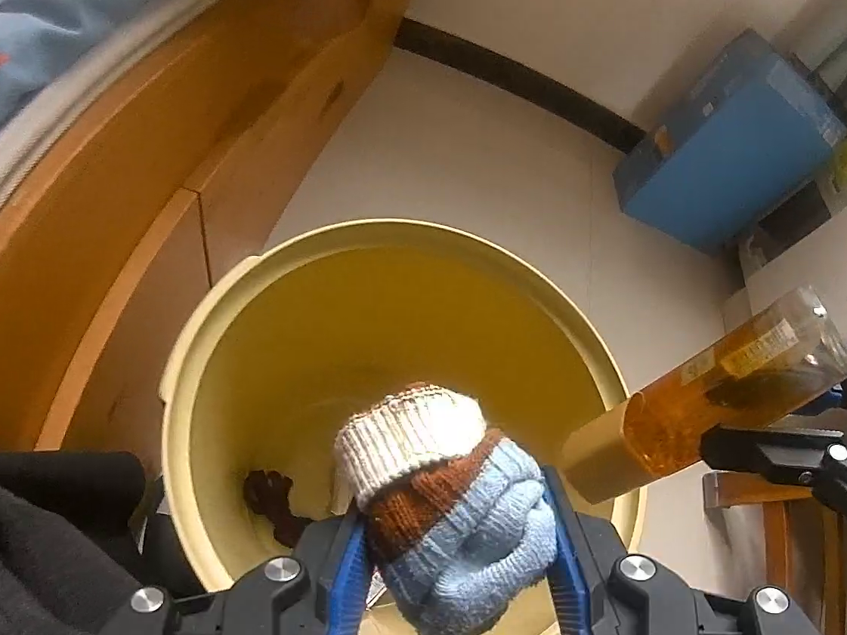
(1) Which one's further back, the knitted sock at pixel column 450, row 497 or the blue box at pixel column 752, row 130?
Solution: The blue box is the more distant one.
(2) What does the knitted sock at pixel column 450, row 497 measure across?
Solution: Approximately 3.9 cm.
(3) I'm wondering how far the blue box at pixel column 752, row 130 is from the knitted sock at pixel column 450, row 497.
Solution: I'd say 87.3 cm.
